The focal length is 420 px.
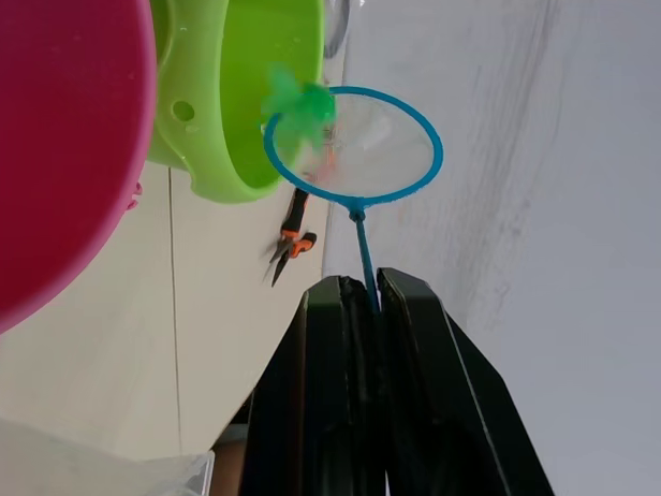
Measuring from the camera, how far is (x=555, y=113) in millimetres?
503

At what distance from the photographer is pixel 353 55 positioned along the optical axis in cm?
54.4

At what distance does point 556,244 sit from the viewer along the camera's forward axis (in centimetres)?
56.5

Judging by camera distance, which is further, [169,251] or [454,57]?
[454,57]

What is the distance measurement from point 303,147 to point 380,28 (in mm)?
417

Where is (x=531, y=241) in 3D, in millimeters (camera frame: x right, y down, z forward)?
(274, -9, 573)

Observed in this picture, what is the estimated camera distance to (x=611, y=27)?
46.1 cm

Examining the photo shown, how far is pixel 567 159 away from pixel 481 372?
54.3 cm

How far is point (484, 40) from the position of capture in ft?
1.572

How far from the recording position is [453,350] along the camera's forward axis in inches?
2.56

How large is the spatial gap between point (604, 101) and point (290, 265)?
424 millimetres

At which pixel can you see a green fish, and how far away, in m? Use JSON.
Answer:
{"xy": [299, 104], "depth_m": 0.182}

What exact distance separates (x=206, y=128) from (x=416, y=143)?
9.1cm

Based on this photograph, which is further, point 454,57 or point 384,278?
point 454,57

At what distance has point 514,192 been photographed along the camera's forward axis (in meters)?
0.551

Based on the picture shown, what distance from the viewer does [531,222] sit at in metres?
0.563

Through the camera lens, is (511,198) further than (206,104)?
Yes

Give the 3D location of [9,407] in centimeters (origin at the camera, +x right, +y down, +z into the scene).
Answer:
(-14.9, 7.4, 19.3)
